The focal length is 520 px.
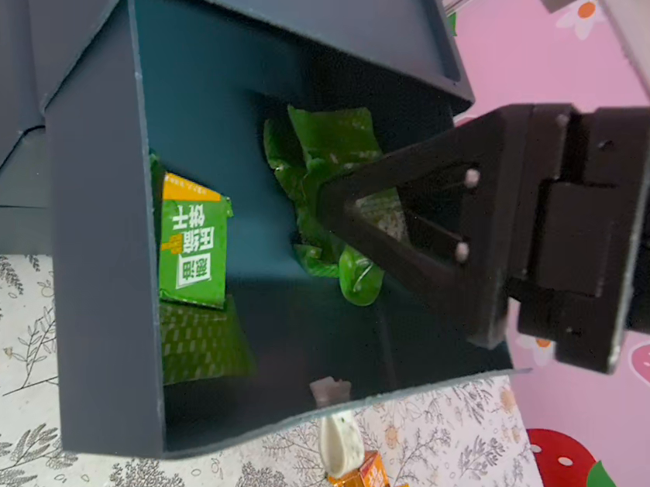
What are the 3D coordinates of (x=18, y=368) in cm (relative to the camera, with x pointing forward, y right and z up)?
(26.4, -17.1, -6.6)

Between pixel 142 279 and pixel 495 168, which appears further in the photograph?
pixel 495 168

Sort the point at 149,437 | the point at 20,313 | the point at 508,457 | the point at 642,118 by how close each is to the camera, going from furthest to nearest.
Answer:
1. the point at 508,457
2. the point at 20,313
3. the point at 642,118
4. the point at 149,437

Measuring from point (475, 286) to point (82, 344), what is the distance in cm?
11.7

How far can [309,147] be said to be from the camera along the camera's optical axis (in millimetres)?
227

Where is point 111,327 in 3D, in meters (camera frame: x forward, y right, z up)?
(0.128, -0.056, -0.021)

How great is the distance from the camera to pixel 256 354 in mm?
192

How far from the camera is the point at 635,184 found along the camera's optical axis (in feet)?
0.514

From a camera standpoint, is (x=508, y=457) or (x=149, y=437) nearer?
(x=149, y=437)

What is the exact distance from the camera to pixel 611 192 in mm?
158

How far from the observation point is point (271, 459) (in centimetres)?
38.1

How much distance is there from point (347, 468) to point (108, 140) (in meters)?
0.356

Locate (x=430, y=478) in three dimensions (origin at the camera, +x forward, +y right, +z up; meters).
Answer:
(0.517, 0.089, -0.201)

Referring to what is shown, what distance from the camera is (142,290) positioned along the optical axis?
0.394 feet

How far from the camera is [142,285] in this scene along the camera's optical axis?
120 mm

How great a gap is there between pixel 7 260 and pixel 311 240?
7.28 inches

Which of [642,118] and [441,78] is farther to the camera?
[441,78]

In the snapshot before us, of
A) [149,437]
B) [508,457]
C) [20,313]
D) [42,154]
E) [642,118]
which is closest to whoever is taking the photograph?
[149,437]

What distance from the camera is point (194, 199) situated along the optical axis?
17.7cm

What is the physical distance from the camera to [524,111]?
16.9 centimetres

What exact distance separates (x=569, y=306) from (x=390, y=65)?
10.2 cm

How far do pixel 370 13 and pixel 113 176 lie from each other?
0.130 meters

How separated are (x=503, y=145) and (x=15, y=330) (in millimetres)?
257
